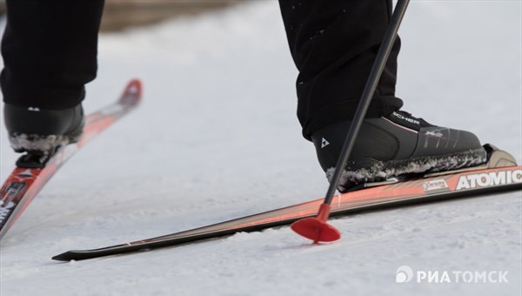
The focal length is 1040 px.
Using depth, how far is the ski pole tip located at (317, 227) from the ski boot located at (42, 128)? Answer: 0.74 m
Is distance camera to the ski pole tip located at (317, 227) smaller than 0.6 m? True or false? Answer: false
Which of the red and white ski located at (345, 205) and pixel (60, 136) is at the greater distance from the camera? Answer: pixel (60, 136)
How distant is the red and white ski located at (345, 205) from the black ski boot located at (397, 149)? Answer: 0.15 m
